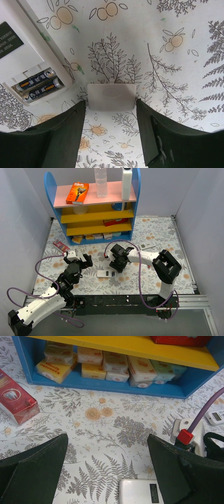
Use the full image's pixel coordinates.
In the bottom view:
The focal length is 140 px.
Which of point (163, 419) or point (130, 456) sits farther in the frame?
point (163, 419)

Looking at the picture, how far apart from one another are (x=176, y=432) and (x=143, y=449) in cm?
13.5

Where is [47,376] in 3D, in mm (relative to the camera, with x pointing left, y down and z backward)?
(159, -117, -352)

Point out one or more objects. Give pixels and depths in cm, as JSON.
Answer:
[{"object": "remote control", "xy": [147, 494], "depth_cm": 28.4}, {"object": "red toothpaste box", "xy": [17, 406], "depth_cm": 27.6}]

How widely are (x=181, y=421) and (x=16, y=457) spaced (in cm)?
24.1

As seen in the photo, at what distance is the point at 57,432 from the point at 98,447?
10.0 cm

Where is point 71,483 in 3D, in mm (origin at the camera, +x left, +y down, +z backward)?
(75, 125, -273)

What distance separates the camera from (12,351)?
390 mm

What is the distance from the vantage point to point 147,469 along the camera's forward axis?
13.00 inches

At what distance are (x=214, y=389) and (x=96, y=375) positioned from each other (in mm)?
519

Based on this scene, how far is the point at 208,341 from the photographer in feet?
1.289

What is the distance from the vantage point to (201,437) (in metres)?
0.235

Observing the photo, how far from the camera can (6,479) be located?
0.201 feet

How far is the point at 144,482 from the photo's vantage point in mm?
295

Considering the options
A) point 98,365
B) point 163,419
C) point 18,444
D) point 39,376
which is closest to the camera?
point 18,444

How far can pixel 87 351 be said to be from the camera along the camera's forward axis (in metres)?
0.369

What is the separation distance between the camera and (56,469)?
118mm

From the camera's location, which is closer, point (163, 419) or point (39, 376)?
point (39, 376)
